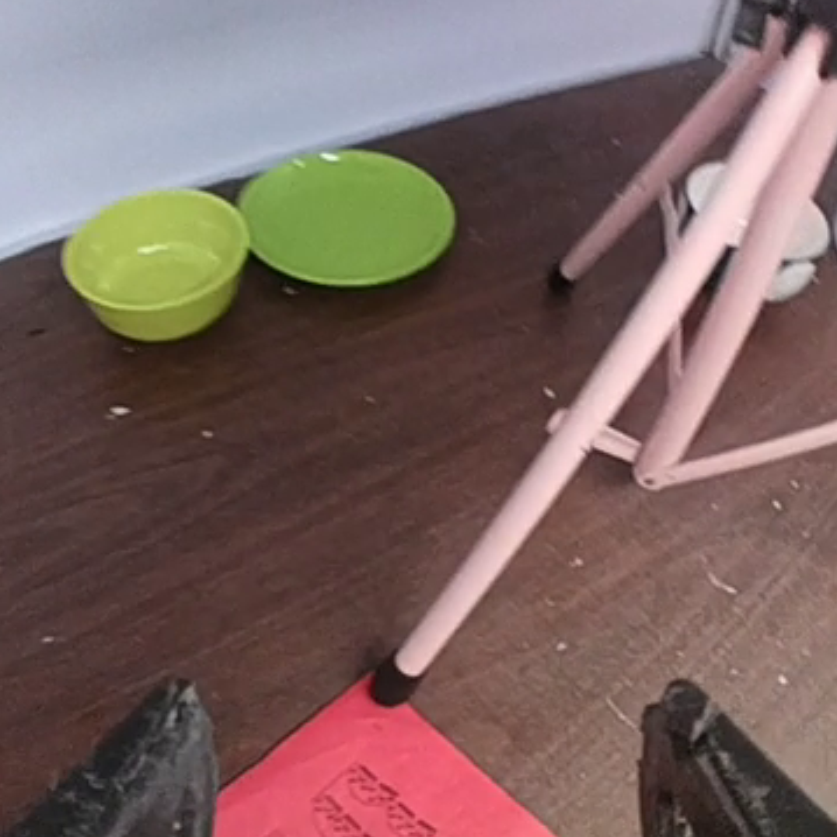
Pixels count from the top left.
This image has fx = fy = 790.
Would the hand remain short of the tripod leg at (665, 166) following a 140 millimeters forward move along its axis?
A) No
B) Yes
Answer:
B)
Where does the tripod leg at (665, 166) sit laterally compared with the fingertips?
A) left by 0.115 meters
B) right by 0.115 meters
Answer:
B)
